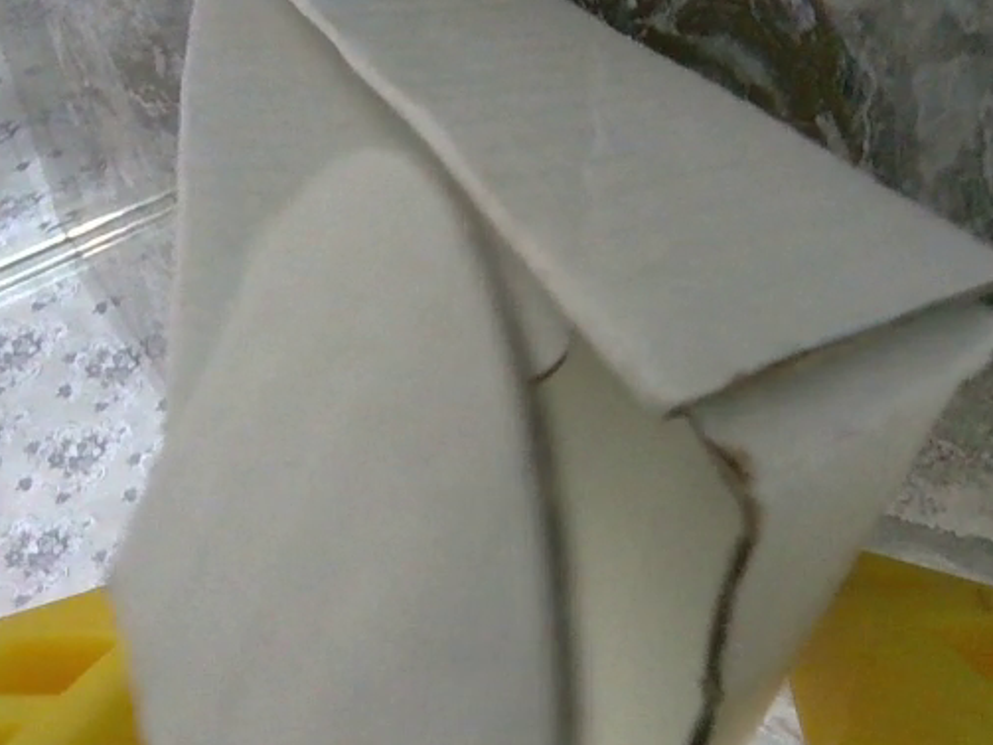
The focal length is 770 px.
Operator: Seen from my wrist camera, is the box seen at (571, 214) above or below my line, and how far? Roughly is fine.
Robot: Up 5 cm
